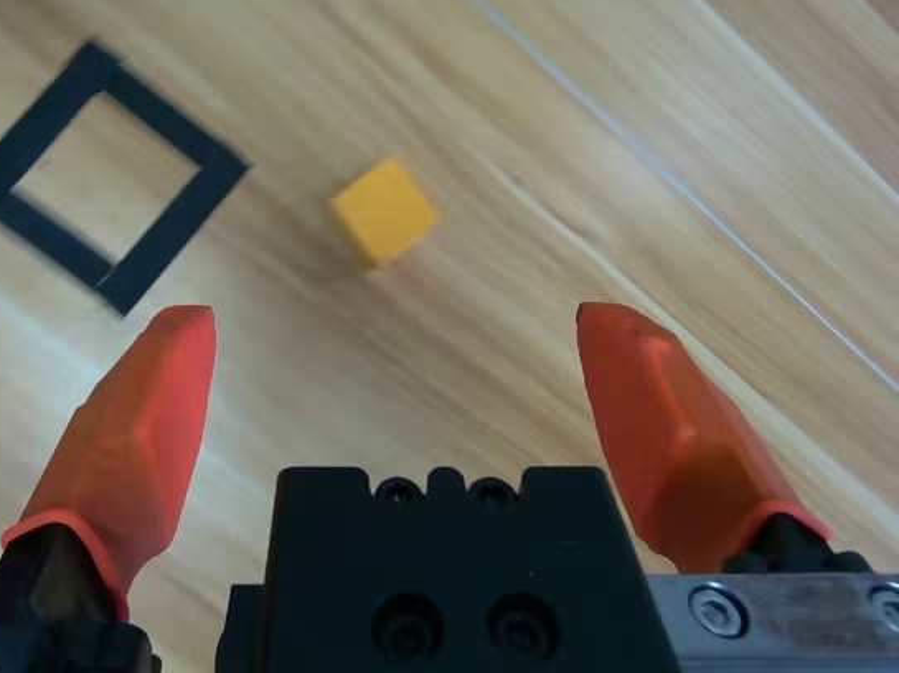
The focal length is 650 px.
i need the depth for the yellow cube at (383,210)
315 mm

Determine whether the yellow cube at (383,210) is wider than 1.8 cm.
Yes

